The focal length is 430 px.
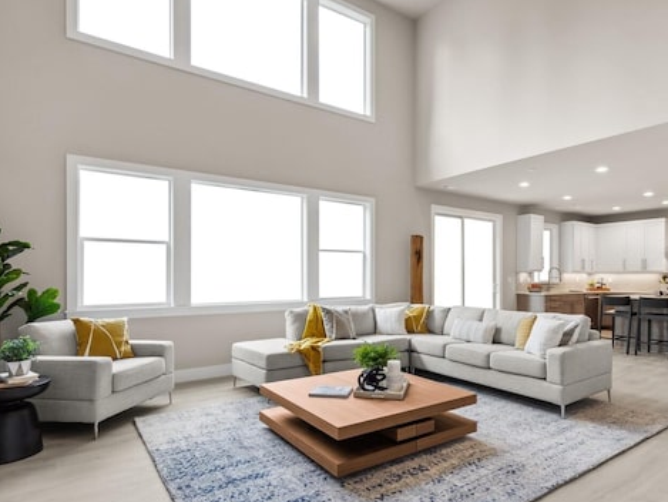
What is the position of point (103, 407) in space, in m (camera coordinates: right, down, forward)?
(-1.72, 1.18, 3.34)

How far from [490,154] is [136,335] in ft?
16.1

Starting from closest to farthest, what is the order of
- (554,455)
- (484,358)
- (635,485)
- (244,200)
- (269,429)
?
(635,485) < (554,455) < (269,429) < (484,358) < (244,200)

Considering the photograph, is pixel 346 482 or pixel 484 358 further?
pixel 484 358

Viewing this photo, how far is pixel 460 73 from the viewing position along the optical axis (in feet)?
20.8

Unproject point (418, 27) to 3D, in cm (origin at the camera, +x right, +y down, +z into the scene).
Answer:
(146, -379, 733)

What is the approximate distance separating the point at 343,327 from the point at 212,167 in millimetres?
2484

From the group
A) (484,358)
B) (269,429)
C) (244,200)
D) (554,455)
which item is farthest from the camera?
(244,200)

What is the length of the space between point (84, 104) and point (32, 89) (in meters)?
0.43

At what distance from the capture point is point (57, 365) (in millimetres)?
3334

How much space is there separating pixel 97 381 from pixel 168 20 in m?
4.15

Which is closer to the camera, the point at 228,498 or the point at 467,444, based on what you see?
the point at 228,498

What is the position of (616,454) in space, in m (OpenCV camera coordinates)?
(1.89, 1.36, 2.63)

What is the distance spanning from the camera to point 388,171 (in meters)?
6.89

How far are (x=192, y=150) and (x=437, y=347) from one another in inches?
143

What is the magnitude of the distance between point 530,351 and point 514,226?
18.2ft

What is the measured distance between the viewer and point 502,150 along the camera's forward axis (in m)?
5.55

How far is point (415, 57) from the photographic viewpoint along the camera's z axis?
7319mm

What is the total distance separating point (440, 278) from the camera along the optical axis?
25.2 ft

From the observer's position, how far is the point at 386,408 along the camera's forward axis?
2.70 meters

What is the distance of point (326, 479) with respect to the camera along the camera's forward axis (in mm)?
2469

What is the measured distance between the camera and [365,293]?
6.66m
